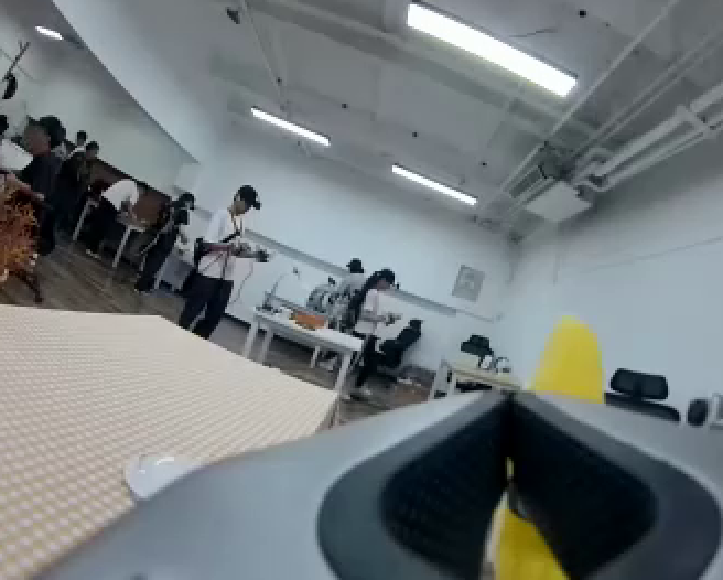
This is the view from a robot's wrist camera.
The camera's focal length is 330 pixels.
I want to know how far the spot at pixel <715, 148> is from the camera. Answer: 132.4 cm
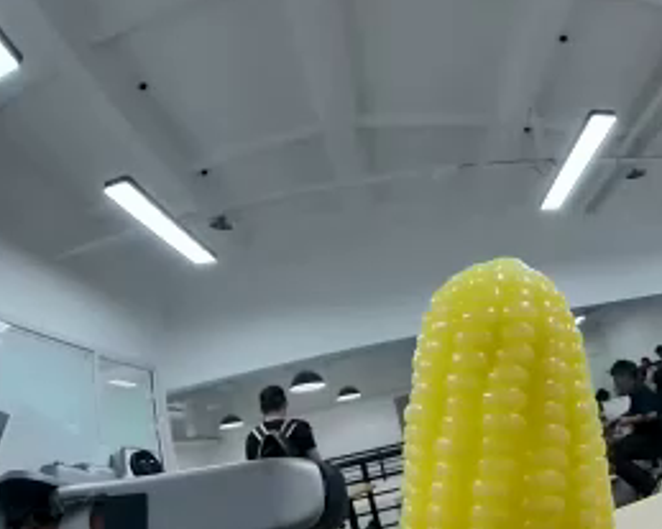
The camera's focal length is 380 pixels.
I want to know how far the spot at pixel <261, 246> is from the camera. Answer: 454.6 cm
